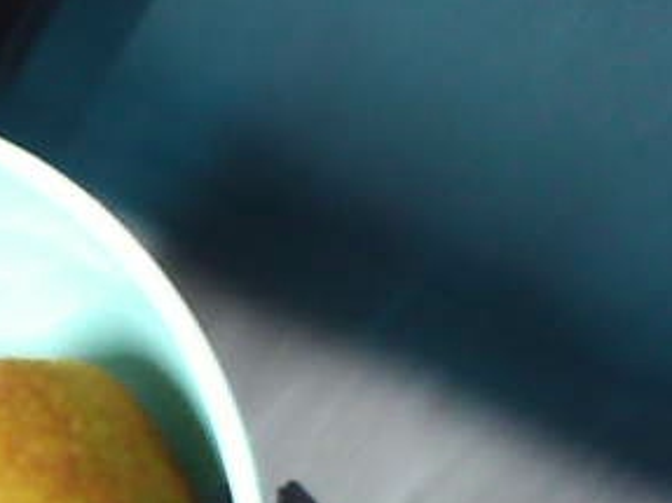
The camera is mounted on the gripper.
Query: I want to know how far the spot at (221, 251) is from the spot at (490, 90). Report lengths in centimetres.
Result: ~6.9 cm
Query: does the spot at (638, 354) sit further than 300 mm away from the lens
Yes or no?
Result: No
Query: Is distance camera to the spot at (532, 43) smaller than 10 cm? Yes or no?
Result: No
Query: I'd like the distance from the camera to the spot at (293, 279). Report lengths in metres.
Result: Looks like 0.232 m.
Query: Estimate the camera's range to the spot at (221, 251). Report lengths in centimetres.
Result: It's about 23.7 cm away.
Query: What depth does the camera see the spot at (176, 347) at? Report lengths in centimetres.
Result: Around 11.1 cm.
